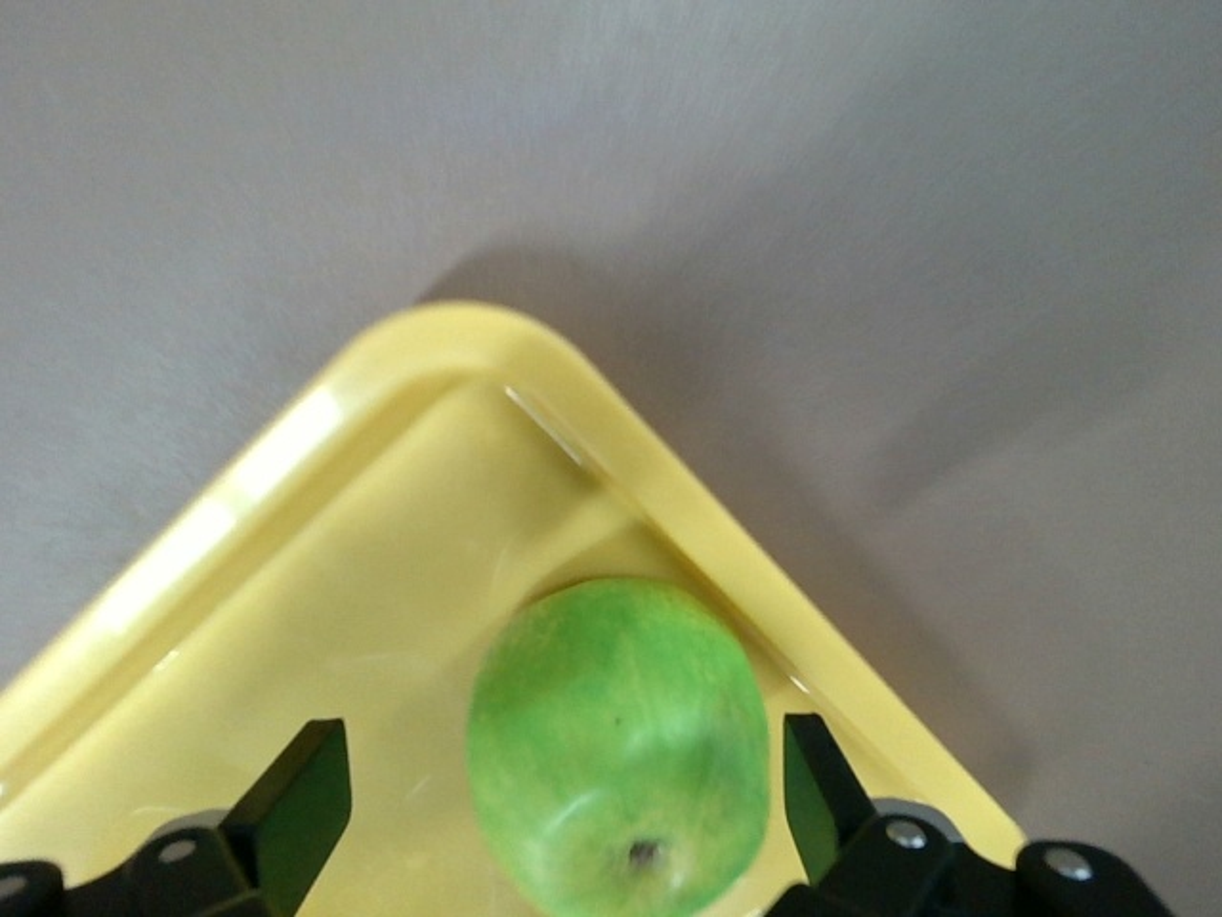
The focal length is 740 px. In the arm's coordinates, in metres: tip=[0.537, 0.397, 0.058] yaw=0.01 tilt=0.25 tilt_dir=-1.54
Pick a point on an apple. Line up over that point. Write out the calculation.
Apple: at (617, 725)
Going straight down, the gripper lands at: (566, 730)
Offset right in the picture ≈ 0.011 m
Offset up in the picture ≈ 0.005 m
Picture right, in the arm's axes = (cos(yaw), sin(yaw)) = (cos(0.01), sin(0.01)) = (1.000, 0.010)
Picture up, in the arm's axes = (-sin(yaw), cos(yaw)) = (-0.010, 1.000)
Move = offset right × picture right + offset up × picture up = 0.011 × (1.000, 0.010) + 0.005 × (-0.010, 1.000) = (0.011, 0.005) m
Goal = tip + move = (0.537, 0.397) + (0.011, 0.005) = (0.548, 0.402) m
Distance to move = √(0.011² + 0.005²) = 0.012 m
Lined up already (within 0.02 m)? 0.012 < 0.02, so yes
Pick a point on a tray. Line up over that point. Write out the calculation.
Tray: at (461, 472)
Going straight down, the gripper lands at: (566, 730)
Offset right in the picture ≈ -0.029 m
Offset up in the picture ≈ 0.041 m
Picture right, in the arm's axes = (cos(yaw), sin(yaw)) = (cos(0.01), sin(0.01)) = (1.000, 0.010)
Picture up, in the arm's axes = (-sin(yaw), cos(yaw)) = (-0.010, 1.000)
Move = offset right × picture right + offset up × picture up = -0.029 × (1.000, 0.010) + 0.041 × (-0.010, 1.000) = (-0.029, 0.041) m
Goal = tip + move = (0.537, 0.397) + (-0.029, 0.041) = (0.508, 0.438) m
Distance to move = √((-0.029)² + 0.041²) = 0.050 m
Lined up already (within 0.02 m)? 0.050 ≥ 0.02, so no
